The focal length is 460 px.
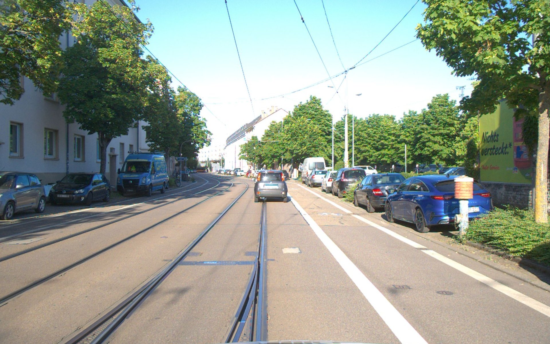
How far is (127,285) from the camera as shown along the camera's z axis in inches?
250

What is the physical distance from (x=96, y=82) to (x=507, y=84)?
20.3 meters

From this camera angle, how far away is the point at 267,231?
12087 millimetres

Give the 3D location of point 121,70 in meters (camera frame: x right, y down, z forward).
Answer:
(-8.11, -4.79, 23.65)

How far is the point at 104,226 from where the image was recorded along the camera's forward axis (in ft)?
44.0

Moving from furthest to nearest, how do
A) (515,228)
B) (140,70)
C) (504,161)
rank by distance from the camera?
(140,70) > (504,161) > (515,228)

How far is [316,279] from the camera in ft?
22.3

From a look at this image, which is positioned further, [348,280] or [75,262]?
[75,262]

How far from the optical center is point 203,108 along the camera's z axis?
77.1m

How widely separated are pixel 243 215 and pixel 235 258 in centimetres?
805

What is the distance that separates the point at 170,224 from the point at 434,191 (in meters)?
7.34

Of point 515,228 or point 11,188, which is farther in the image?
point 11,188

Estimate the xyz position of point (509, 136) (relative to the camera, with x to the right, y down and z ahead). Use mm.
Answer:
(7450, -1016, 15009)

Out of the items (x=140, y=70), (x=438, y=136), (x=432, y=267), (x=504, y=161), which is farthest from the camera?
(x=438, y=136)

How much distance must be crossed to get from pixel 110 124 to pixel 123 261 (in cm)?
2003

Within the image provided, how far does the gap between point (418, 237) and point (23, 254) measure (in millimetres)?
8654

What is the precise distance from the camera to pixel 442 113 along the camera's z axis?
6694 centimetres

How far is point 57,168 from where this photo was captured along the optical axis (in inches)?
1056

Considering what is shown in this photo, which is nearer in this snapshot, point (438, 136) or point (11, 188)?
point (11, 188)

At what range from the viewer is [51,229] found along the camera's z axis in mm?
12771

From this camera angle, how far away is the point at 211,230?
12572 mm

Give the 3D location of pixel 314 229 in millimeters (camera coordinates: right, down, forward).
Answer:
(938, 1552, 12579)

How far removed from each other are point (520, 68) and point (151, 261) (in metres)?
7.66
